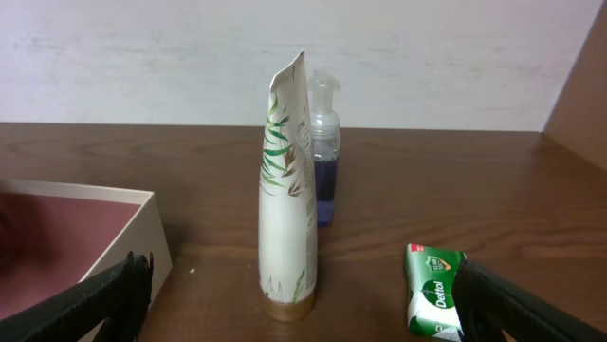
Query: In a y-up frame laid over the photo, is the y component of the offset vector from the white leaf-printed tube toward the green Dettol soap negative or positive?
Result: negative
Query: To slip past the green Dettol soap without contact, should the gripper travel along the right or left part of the frame?
Result: left
Query: Suppose the frame were flipped horizontally; would the white leaf-printed tube then be leftward of the green Dettol soap?
Result: no
